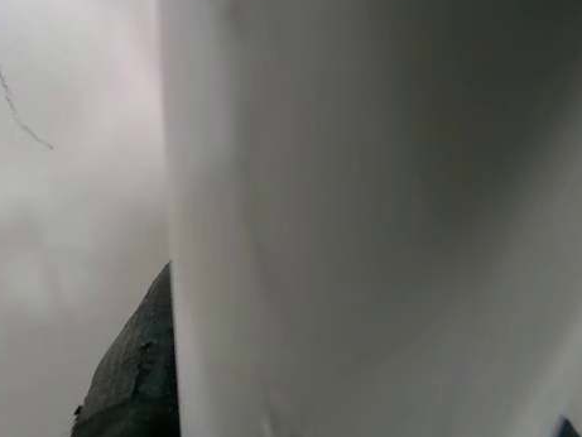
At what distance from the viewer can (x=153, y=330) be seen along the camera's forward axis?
0.072m

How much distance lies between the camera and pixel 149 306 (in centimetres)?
8.2

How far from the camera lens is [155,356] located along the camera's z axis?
0.216 feet

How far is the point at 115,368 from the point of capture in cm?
6.8
